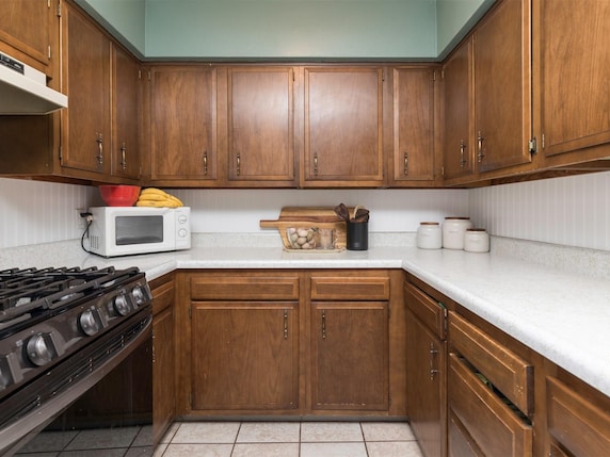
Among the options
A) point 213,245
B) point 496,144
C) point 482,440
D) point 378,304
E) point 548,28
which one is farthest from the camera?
point 213,245

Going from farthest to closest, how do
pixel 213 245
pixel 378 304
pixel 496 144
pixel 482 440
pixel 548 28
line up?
pixel 213 245 → pixel 378 304 → pixel 496 144 → pixel 548 28 → pixel 482 440

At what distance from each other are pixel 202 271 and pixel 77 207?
2.68 ft

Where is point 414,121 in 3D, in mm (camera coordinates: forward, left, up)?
(2420, -677, 661)

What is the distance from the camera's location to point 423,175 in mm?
2441

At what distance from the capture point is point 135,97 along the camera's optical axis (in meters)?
2.33

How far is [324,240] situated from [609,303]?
5.20 ft

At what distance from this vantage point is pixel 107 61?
78.8 inches

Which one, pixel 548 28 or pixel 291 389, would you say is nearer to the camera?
pixel 548 28

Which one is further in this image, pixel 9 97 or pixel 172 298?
pixel 172 298

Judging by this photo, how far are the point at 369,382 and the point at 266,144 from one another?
1.51 metres

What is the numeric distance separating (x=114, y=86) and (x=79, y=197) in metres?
0.66

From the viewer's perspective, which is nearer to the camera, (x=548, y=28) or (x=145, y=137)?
(x=548, y=28)

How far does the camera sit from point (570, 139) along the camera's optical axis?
4.13 ft

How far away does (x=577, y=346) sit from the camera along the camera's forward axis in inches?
30.1

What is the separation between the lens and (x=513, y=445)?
3.12ft

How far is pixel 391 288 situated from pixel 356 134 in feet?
3.17

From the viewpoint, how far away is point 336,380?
2.11 metres

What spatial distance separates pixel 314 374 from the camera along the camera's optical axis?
2112mm

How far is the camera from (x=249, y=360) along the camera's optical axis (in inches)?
82.6

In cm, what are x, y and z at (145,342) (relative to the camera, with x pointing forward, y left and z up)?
(149, 62, -44)

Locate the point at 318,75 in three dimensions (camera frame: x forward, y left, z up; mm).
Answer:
(2400, -82, 948)

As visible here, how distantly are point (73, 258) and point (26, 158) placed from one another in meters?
0.64
